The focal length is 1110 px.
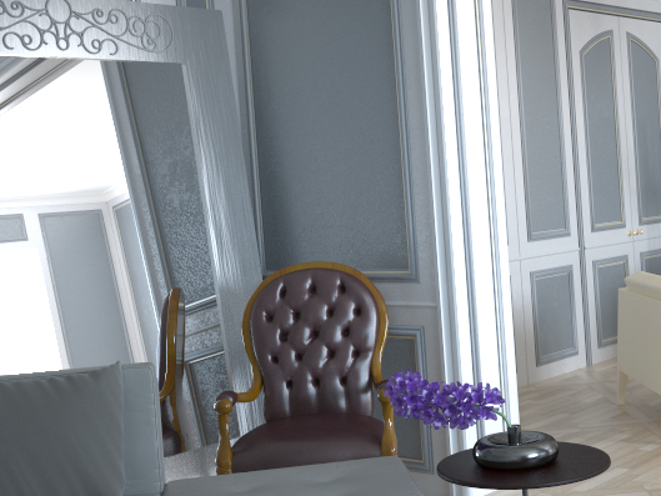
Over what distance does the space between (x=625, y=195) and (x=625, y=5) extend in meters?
1.16

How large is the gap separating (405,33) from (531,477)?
180cm

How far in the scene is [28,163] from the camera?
11.9 feet

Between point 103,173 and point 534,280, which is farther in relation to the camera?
point 534,280

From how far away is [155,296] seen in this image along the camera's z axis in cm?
390

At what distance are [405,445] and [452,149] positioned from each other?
41.6 inches

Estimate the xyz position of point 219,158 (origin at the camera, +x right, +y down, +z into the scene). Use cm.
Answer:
(-41, -33, 416)

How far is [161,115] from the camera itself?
402 cm

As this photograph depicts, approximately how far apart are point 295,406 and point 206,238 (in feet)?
2.40

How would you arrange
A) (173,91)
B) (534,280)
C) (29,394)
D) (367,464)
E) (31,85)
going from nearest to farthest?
(29,394)
(367,464)
(31,85)
(173,91)
(534,280)

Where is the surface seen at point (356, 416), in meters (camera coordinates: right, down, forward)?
(0.09, 0.55, 3.67)

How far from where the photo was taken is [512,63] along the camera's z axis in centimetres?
571

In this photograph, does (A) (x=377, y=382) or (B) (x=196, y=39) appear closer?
(A) (x=377, y=382)

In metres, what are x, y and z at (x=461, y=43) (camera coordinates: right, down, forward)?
(0.45, -0.70, 3.76)

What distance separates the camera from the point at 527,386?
224 inches

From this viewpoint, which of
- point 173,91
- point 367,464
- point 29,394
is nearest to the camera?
point 29,394

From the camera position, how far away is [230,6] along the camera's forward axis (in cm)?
436

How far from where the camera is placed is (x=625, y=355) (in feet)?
16.1

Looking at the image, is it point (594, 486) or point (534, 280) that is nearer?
point (594, 486)

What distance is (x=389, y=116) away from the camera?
12.6 feet

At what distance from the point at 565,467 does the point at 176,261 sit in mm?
1861

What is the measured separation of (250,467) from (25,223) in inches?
41.3

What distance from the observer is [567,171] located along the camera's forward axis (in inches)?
238
